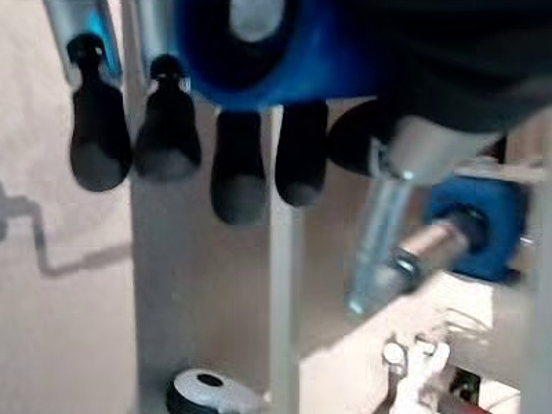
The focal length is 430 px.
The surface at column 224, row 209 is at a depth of 0.11 metres.
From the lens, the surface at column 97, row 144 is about 0.10 metres away.
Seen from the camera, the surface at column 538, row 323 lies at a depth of 0.23 metres.
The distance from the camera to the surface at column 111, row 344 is 0.56 metres.
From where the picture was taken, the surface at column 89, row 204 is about 0.52 metres away.
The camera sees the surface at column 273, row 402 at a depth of 0.54 metres.
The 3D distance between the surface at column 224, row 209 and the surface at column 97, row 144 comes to 0.04 metres.
